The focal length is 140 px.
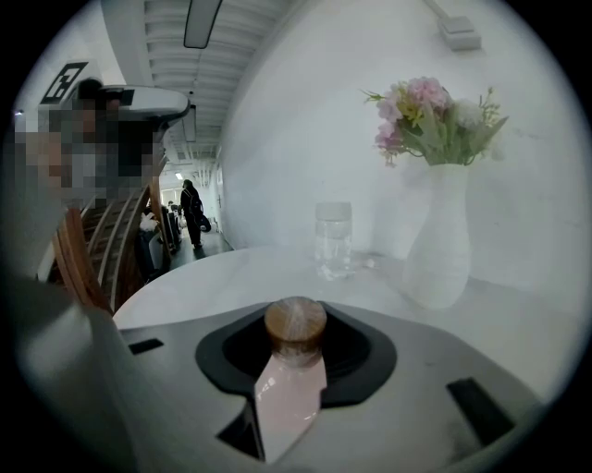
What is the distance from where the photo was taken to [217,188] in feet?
10.63

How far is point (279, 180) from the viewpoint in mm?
754

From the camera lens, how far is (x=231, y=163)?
5.530 ft

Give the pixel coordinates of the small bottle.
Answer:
(289,389)

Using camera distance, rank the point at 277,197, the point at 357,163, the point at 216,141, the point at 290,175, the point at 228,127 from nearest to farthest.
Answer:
the point at 357,163, the point at 290,175, the point at 277,197, the point at 228,127, the point at 216,141

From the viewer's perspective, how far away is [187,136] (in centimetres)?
186.6

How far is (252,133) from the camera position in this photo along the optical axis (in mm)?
989

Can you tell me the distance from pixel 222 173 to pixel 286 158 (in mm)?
2413

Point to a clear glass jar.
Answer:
[332,241]

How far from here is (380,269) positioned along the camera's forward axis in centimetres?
28.5

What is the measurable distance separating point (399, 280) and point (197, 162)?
5.21 m

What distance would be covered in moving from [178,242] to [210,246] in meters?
1.07

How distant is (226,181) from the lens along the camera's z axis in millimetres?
2169

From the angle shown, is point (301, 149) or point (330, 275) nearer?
point (330, 275)

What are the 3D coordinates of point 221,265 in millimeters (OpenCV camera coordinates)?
(-207, 88, 349)

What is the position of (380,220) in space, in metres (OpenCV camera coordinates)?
(0.231, -0.037, 0.351)

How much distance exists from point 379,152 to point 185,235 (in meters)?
4.94

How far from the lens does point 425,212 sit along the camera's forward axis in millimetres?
253

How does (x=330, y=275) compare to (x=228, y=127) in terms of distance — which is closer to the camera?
(x=330, y=275)
